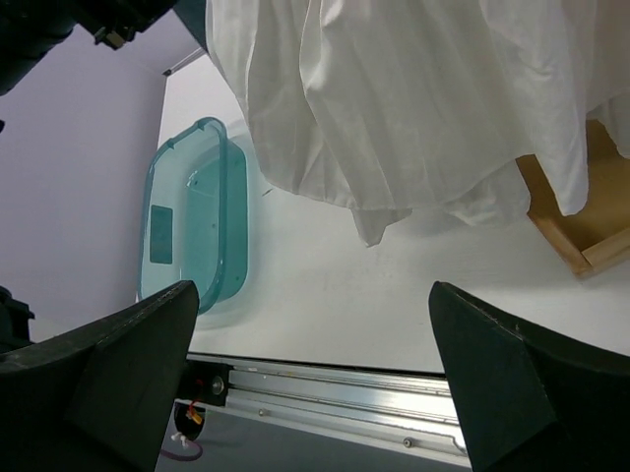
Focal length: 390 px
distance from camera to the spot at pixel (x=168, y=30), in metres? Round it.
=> Roughly 0.94 m from the viewpoint.
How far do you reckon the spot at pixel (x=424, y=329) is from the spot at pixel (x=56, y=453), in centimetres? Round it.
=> 45 cm or so.
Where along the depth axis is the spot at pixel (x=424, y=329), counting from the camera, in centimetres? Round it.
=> Maybe 48 cm.
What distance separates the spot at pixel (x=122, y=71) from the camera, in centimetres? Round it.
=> 100 cm.
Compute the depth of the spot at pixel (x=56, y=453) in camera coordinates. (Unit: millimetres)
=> Close to 71 mm.
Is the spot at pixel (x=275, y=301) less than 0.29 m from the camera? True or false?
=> False
